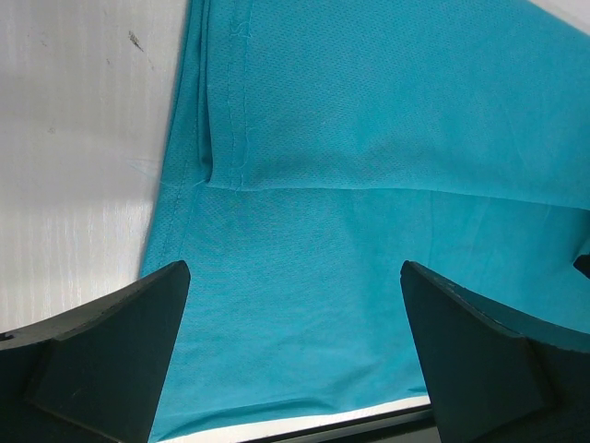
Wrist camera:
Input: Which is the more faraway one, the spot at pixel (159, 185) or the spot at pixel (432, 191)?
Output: Looking at the spot at pixel (159, 185) and the spot at pixel (432, 191), the one further back is the spot at pixel (432, 191).
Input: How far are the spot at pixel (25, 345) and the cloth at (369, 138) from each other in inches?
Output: Going straight from the spot at pixel (25, 345) to the cloth at (369, 138) covers 7 inches.
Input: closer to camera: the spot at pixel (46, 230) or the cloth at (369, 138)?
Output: Comparing the spot at pixel (46, 230) with the cloth at (369, 138), the nearer to the camera is the spot at pixel (46, 230).
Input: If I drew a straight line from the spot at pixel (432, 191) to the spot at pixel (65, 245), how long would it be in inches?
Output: The distance from the spot at pixel (432, 191) to the spot at pixel (65, 245) is 8 inches.
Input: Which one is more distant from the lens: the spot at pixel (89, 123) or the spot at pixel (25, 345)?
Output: Between the spot at pixel (25, 345) and the spot at pixel (89, 123), the one that lies farther from the camera is the spot at pixel (89, 123).
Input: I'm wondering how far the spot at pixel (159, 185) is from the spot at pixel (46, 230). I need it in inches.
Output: The distance separating the spot at pixel (46, 230) and the spot at pixel (159, 185) is roughly 2 inches.
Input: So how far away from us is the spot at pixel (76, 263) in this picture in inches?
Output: The camera depth at the spot at pixel (76, 263) is 7 inches.
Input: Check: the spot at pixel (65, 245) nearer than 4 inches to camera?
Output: No
